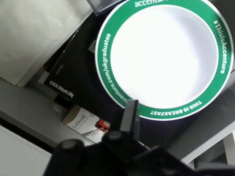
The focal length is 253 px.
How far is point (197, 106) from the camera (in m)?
0.326
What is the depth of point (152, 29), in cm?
30.1
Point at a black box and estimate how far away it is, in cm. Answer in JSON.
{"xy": [78, 72], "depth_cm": 34.9}
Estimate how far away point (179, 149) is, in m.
0.382
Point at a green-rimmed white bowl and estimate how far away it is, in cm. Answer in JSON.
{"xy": [163, 57], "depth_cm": 31.8}
